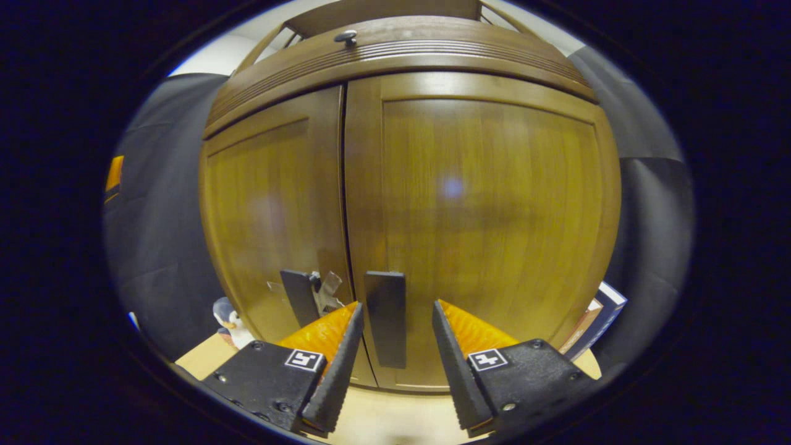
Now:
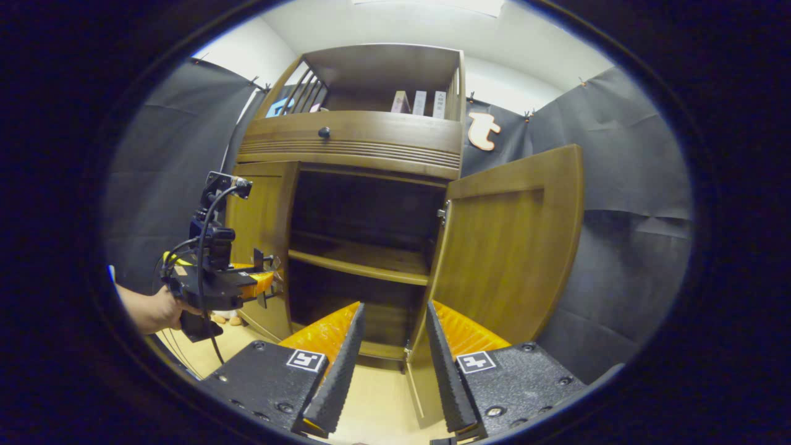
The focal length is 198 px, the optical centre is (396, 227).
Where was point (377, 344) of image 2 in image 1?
hidden
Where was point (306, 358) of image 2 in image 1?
on the gripper
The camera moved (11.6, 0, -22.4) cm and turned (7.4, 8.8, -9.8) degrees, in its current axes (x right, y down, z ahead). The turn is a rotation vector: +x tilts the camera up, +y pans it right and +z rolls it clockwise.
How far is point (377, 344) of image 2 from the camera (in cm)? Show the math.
Same point in image 1: hidden, so can't triangulate
Depth by eye: about 51.8 cm
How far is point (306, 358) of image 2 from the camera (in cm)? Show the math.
Same point in image 1: it moves with the camera, so can't triangulate
Depth by eye: about 6.1 cm
